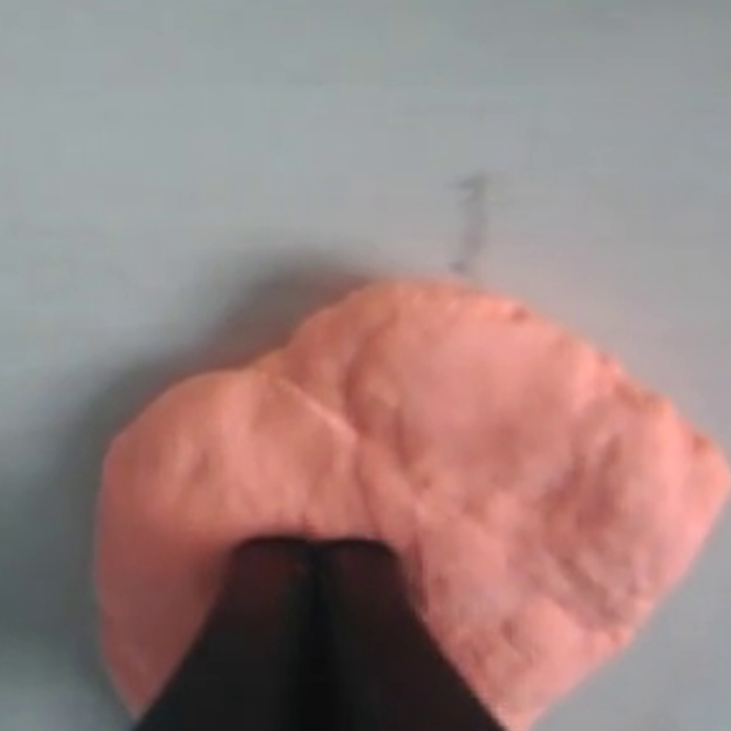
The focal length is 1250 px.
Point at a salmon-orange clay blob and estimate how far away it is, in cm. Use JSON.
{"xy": [426, 418], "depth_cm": 11.2}
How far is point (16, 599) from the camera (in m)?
0.134
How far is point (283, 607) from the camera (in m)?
0.099
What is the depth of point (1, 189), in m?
0.120
